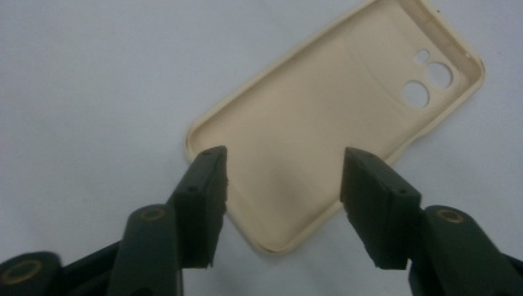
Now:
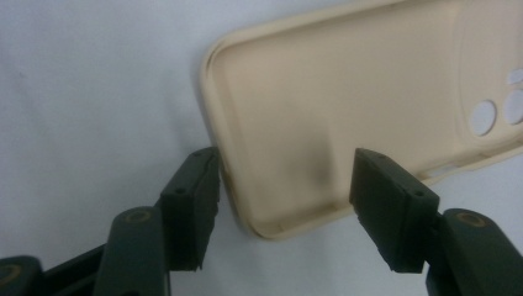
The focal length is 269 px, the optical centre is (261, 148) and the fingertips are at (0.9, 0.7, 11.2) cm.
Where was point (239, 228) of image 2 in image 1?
[248, 246]
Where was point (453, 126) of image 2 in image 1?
[393, 110]
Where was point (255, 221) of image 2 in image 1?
[261, 239]
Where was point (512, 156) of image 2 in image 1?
[455, 109]
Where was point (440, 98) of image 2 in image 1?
[368, 96]
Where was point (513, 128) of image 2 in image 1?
[448, 90]
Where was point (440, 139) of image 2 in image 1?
[389, 123]
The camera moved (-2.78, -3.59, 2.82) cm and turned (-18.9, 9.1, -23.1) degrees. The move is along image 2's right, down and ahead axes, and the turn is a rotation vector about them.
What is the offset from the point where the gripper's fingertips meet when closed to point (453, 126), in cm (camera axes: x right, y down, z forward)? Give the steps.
Same point in image 1: (393, 110)
Lens distortion: small
Corrected for the turn = (393, 110) rotated by (18.9, -9.1, 23.1) degrees = (373, 70)
Shift in x = 373 - 453 = -80 px
Pixels from centre = 373 - 261 = 112 px
Depth = (focal length * move right - pixels from centre * move ahead) / shift = (269 * (-2.78) - 112 * 2.82) / (-80) = (-747.82 - 315.84) / (-80) = -1063.66 / (-80) = 13.3 cm
Right of the camera = (x - centre x) * depth / focal length = (453 - 261) * 13.3 / 269 = 9.5 cm
Down from the camera = (y - centre y) * depth / focal length = (126 - 148) * 13.3 / 269 = -1.1 cm
From the fingertips = (right, down, depth) - fingertips = (9.5, -1.1, 13.3) - (0.9, 0.7, 11.2) = (8.6, -1.8, 2.1) cm
Between the fingers? no
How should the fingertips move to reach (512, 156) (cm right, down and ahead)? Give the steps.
Same point in image 1: (455, 109)
Lens distortion: small
Corrected for the turn = (455, 109) rotated by (18.9, -9.1, 23.1) degrees = (422, 93)
Shift in x = 422 - 512 = -90 px
Pixels from centre = 422 - 261 = 161 px
Depth = (focal length * move right - pixels from centre * move ahead) / shift = (269 * (-2.78) - 161 * 2.82) / (-90) = (-747.82 - 454.02) / (-90) = -1201.84 / (-90) = 13.4 cm
Right of the camera ≈ 12.7 cm
Down from the camera ≈ 0.4 cm
From the fingertips = (right, down, depth) - fingertips = (12.7, 0.4, 13.4) - (0.9, 0.7, 11.2) = (11.8, -0.3, 2.2) cm
Between the fingers? no
